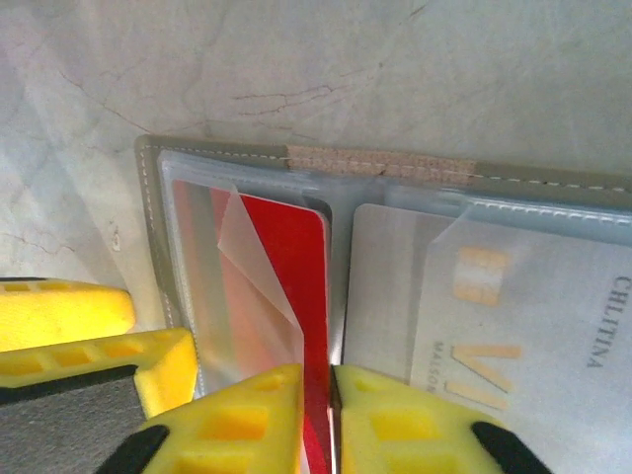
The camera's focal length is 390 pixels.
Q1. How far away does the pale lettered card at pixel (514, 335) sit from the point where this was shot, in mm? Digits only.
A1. 82

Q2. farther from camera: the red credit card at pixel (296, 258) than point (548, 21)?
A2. Yes

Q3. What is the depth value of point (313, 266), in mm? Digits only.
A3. 94

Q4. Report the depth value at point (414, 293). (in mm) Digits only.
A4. 92

